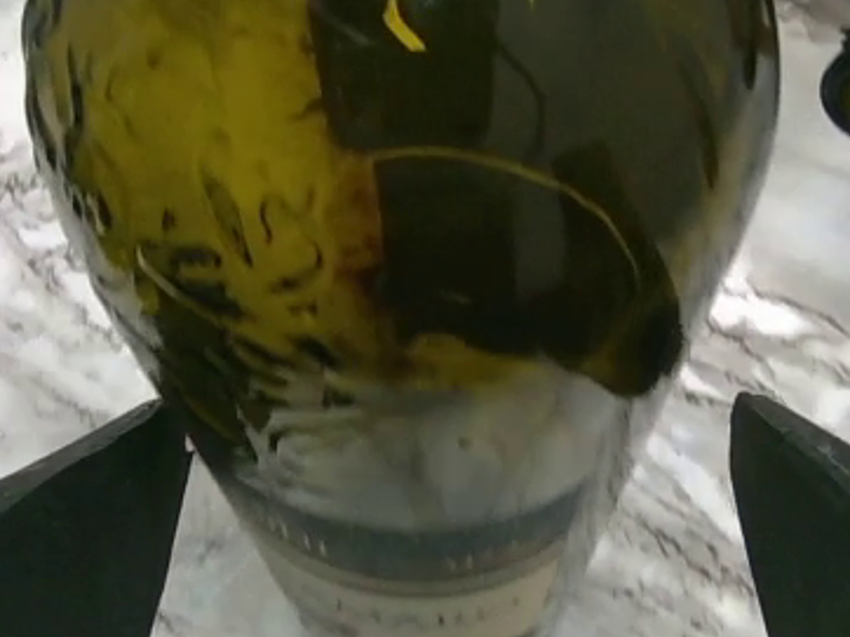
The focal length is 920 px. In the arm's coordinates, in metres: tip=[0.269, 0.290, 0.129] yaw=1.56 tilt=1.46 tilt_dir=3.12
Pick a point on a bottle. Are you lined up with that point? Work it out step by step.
Bottle: pixel (402, 156)
Going straight down, the gripper lands at: (454, 423)
Offset right in the image ≈ -0.005 m
Offset up in the image ≈ -0.018 m, ignoring height (the point only appears above the landing spot because of the viewpoint)
Image right, in the arm's axes = (cos(yaw), sin(yaw)) = (cos(1.56), sin(1.56)) = (0.011, 1.000)
Image up, in the arm's axes = (-sin(yaw), cos(yaw)) = (-1.000, 0.011)
Move = offset right × image right + offset up × image up = -0.005 × (0.011, 1.000) + (-0.018) × (-1.000, 0.011) = (0.018, -0.005) m
Target = tip + move = (0.269, 0.290) + (0.018, -0.005) = (0.287, 0.285) m
Distance to move = √(0.018² + (-0.005)²) = 0.019 m
Lined up (within 0.02 m)? 0.019 < 0.02, so yes
